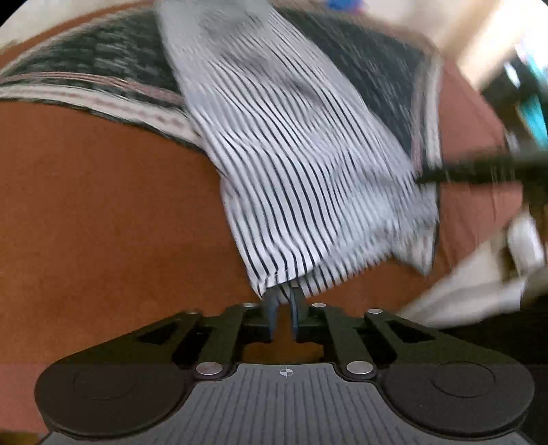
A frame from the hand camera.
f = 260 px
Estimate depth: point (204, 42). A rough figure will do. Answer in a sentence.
Point (204, 42) is at a depth of 234mm.
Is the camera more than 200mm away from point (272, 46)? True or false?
True.
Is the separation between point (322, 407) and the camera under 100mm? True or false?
True.
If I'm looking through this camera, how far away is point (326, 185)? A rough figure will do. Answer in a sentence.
From the lens, point (326, 185) is about 204mm away.
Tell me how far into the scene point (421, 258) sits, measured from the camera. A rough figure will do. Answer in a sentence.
From the look of it, point (421, 258) is 229mm from the camera.
